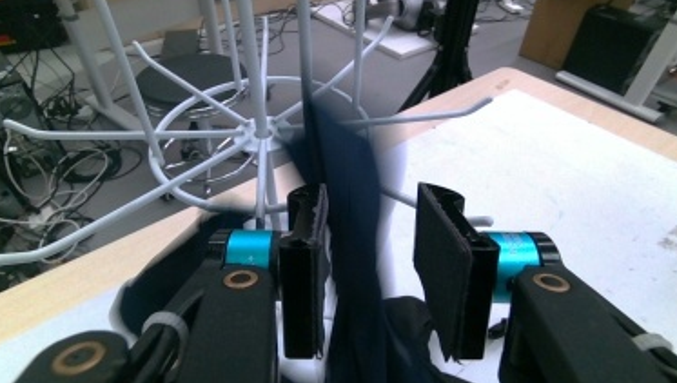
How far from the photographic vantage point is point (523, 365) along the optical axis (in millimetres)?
68

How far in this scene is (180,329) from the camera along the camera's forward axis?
0.062 meters

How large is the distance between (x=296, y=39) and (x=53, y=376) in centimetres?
255.3

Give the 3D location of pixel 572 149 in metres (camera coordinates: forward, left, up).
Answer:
(0.522, -0.310, 0.055)

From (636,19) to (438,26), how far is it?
3.029ft

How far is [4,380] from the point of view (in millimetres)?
289

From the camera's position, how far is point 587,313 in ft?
0.196

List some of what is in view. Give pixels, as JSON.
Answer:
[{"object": "dark navy bow tie", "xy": [349, 253]}]

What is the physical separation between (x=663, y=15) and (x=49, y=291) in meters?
2.407

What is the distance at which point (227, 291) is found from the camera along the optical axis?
0.065 m

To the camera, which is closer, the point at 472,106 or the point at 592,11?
the point at 472,106

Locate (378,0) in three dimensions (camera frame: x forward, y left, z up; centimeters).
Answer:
(234.7, -23.6, 112.9)

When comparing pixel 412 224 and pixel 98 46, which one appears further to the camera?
pixel 98 46

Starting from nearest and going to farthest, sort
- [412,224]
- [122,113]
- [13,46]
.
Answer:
[412,224]
[122,113]
[13,46]

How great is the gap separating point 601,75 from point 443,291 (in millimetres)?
2281

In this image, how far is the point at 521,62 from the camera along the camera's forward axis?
217.6 cm

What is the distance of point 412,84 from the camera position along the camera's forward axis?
200.5 cm

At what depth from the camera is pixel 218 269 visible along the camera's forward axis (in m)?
0.076
